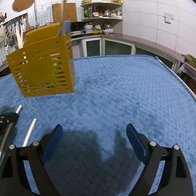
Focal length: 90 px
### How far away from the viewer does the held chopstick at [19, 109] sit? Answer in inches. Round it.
about 6 inches

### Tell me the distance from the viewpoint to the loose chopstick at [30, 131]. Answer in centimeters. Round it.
about 13 centimeters

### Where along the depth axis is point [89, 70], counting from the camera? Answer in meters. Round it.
about 0.29 meters

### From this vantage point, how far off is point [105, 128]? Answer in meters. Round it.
about 0.15 meters

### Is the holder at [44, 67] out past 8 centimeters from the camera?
yes

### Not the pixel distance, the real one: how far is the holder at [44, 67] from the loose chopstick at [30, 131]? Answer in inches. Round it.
about 5 inches

